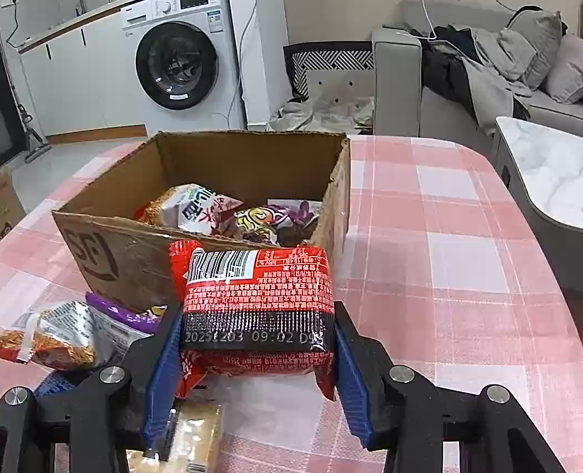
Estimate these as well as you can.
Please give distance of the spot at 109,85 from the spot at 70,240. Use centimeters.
~227.9 centimeters
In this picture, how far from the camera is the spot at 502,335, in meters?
The depth is 0.215 meters.
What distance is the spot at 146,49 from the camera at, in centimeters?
Around 156.9 centimeters.
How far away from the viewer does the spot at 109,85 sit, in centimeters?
About 191.7 centimeters from the camera.
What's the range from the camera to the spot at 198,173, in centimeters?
32.5 centimeters.
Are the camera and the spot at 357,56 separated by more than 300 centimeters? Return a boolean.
False
